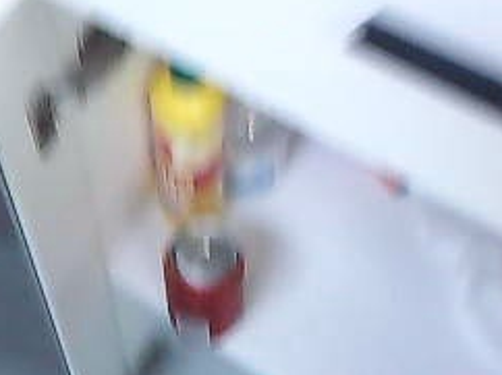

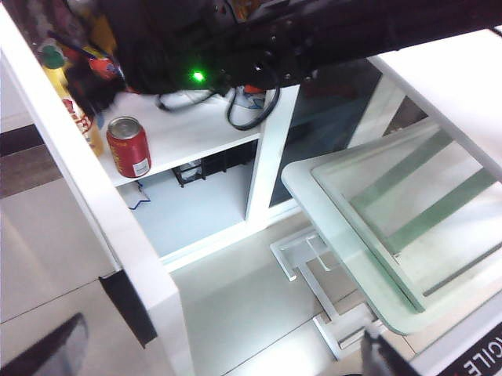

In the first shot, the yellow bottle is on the left.
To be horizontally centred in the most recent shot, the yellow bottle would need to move right.
